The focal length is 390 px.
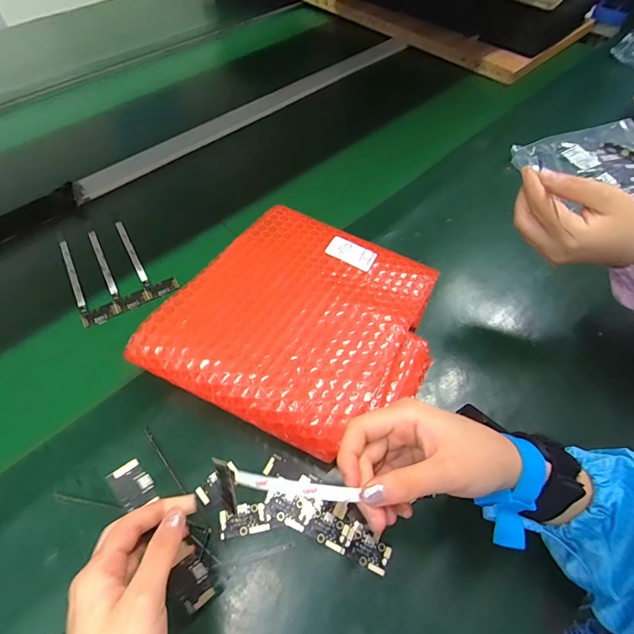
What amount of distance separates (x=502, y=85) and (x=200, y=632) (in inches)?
35.38

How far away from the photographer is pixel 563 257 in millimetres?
351

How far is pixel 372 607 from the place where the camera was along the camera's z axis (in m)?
0.289

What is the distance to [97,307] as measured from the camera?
1.452 ft

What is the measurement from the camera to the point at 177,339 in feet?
1.092

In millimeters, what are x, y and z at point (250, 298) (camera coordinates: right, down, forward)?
(-63, -18, 372)

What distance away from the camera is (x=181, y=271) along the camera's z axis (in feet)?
1.576

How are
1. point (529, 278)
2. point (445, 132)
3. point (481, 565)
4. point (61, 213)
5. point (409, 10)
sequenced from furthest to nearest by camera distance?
point (409, 10), point (445, 132), point (61, 213), point (529, 278), point (481, 565)

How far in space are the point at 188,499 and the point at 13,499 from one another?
0.549ft

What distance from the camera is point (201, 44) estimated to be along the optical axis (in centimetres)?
82.6

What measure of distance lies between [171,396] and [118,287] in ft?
0.553

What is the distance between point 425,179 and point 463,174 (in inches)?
2.85

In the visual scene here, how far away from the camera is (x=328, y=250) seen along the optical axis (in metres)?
0.424

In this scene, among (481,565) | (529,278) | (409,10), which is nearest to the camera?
(481,565)

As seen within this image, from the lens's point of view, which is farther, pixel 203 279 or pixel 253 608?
pixel 203 279

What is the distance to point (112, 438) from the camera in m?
0.350

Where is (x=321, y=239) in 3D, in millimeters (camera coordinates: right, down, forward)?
(5, -86, 433)

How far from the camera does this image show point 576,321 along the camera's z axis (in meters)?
0.444

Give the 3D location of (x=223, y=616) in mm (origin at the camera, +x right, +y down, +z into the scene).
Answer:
(-68, 218, 284)

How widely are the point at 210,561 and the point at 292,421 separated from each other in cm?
12.3

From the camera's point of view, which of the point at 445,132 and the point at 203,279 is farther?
the point at 445,132

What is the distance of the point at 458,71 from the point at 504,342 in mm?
623

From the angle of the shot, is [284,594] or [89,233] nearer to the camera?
[284,594]
